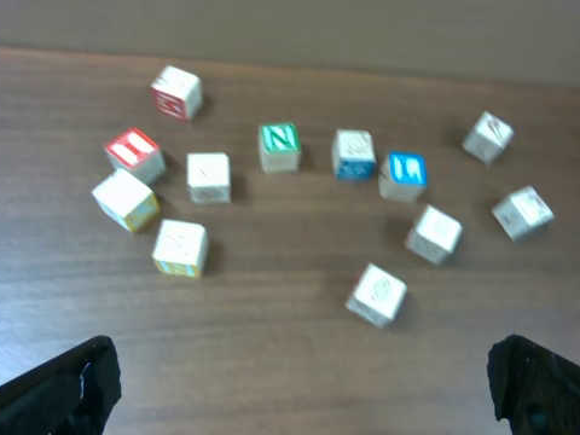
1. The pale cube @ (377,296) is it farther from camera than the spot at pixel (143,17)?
No.
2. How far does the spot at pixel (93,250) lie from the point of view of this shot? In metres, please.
0.304
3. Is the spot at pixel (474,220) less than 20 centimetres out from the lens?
No.
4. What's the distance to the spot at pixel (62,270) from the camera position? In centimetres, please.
29.5
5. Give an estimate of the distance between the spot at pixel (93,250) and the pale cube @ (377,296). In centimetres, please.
21.5
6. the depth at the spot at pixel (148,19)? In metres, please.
0.372
